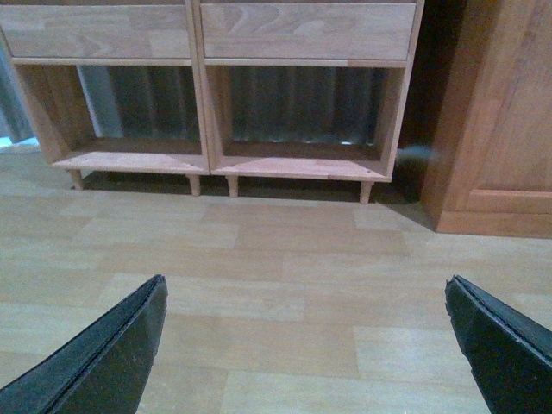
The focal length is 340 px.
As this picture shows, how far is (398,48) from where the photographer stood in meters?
0.920

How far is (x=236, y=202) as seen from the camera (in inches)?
46.31

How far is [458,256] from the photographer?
37.12 inches

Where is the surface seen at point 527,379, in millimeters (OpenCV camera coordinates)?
(53, 36, 72)

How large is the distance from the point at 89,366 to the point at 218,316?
74.2 centimetres

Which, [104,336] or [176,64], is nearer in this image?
[104,336]

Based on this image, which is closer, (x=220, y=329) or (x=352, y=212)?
(x=220, y=329)

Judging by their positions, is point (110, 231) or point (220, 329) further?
point (110, 231)

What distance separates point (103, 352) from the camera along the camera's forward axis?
7.0cm

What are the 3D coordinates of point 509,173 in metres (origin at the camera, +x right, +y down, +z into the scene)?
(0.645, -0.103, 0.941)

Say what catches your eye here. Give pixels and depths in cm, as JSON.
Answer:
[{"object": "darker wooden cabinet", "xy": [500, 122], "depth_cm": 87.6}]

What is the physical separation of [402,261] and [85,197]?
1057 mm

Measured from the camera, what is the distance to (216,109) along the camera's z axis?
1.127m

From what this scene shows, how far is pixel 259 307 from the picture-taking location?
79.3 centimetres

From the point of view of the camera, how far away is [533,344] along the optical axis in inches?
2.79

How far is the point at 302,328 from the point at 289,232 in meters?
0.345

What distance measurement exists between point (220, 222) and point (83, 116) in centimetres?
71.4

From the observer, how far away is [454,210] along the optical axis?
1.009 meters
